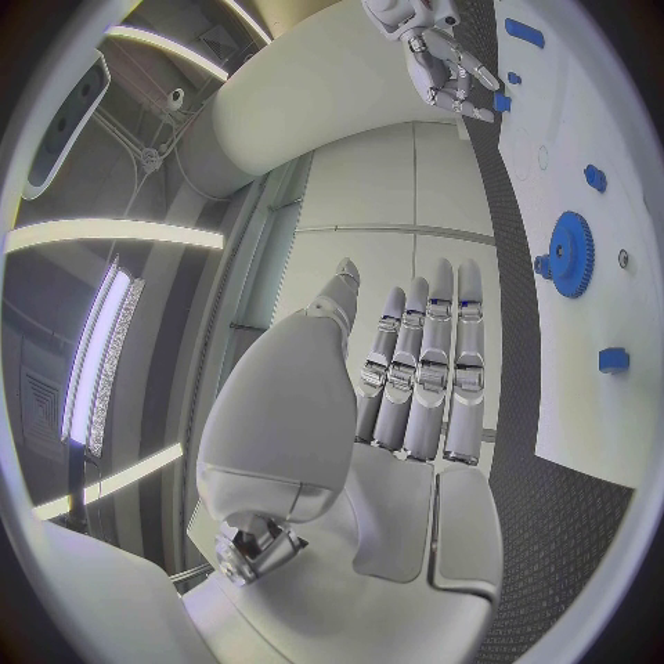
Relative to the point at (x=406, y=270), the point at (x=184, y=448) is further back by 0.5 meters.
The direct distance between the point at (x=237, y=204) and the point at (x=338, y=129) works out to 1.3 meters.
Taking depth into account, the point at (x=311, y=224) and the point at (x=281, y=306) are 0.5 meters apart.
